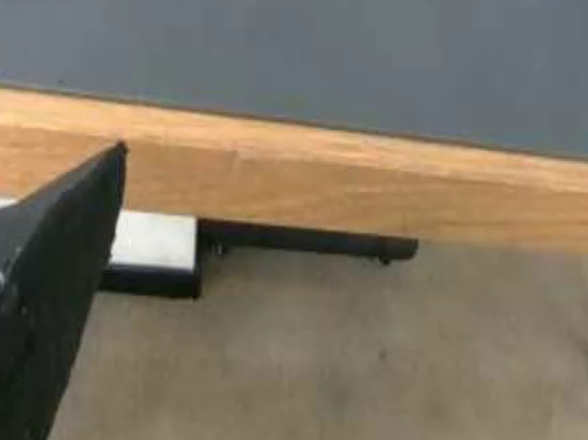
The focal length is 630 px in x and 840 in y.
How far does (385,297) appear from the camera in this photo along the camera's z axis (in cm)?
124.6

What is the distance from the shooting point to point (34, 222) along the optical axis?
98 millimetres

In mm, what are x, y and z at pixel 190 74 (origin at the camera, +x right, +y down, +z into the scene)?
(-33, -35, 201)

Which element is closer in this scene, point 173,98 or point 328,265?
point 173,98

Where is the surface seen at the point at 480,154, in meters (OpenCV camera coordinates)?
(0.060, -0.016, 0.200)

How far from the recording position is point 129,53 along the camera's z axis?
7.96 inches

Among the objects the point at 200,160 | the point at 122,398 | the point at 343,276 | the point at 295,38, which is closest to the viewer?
the point at 200,160

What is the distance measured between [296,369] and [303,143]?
946 mm

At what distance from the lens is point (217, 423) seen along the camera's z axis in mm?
1027

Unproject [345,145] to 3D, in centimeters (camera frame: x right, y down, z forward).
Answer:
(1.6, -1.7, 19.2)

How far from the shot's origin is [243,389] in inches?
42.17

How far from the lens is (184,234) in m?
1.147

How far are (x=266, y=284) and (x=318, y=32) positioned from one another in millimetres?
1005

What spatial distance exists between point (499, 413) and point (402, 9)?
0.971 metres

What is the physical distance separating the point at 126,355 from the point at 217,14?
922 mm

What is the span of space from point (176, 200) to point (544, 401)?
43.26 inches

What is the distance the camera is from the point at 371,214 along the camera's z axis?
0.199 meters

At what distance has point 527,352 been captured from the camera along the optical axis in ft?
3.959

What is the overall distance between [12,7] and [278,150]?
97 mm

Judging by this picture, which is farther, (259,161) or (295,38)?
(295,38)

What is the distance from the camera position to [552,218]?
205mm

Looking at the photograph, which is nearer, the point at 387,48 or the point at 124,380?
the point at 387,48

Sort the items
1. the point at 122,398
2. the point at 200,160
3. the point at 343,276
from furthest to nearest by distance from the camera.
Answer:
the point at 343,276
the point at 122,398
the point at 200,160
